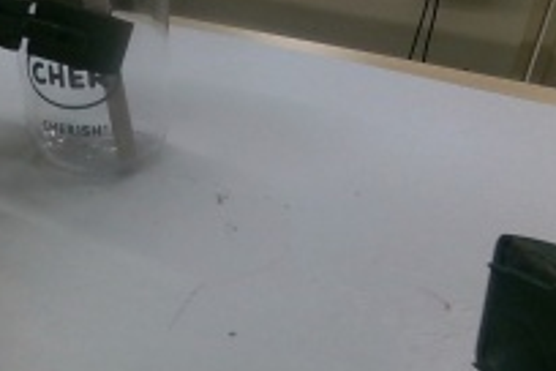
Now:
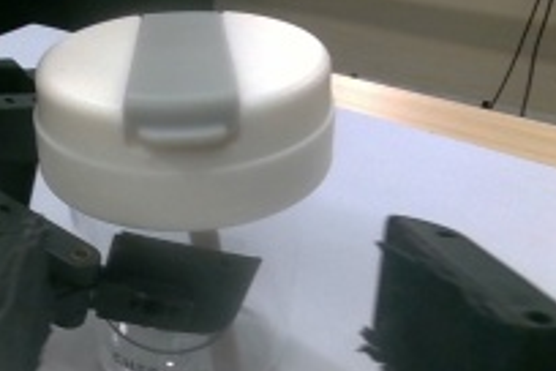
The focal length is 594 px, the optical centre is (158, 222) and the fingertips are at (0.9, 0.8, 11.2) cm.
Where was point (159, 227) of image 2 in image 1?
out of view
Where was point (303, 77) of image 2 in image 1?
out of view
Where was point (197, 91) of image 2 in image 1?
out of view
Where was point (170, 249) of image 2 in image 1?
[73, 7]
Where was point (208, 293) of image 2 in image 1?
[98, 36]
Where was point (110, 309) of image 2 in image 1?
[35, 35]
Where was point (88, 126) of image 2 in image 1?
out of view
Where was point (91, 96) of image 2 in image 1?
out of view
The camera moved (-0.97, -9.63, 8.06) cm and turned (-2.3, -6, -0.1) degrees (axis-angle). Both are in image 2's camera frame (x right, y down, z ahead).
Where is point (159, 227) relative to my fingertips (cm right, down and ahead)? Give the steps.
Match in image 1: out of view, so can't triangulate
Depth ~ 13.7 cm
Right of the camera = (x - centre x) * depth / focal length = (159 - 158) * 13.7 / 594 = 0.0 cm
Down from the camera = (y - centre y) * depth / focal length = (227 - 222) * 13.7 / 594 = 0.1 cm
Offset = (right, down, depth) - fingertips = (0.0, 0.1, 13.7) - (0.9, 0.8, 11.2) = (-0.9, -0.7, 2.5) cm
Between the fingers? no
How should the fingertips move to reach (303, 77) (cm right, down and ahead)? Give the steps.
Match in image 1: out of view, so can't triangulate
Depth ~ 13.8 cm
Right of the camera = (x - centre x) * depth / focal length = (303 - 158) * 13.8 / 594 = 3.4 cm
Down from the camera = (y - centre y) * depth / focal length = (77 - 222) * 13.8 / 594 = -3.4 cm
Offset = (right, down, depth) - fingertips = (3.4, -3.4, 13.8) - (0.9, 0.8, 11.2) = (2.5, -4.2, 2.6) cm
Between the fingers? no
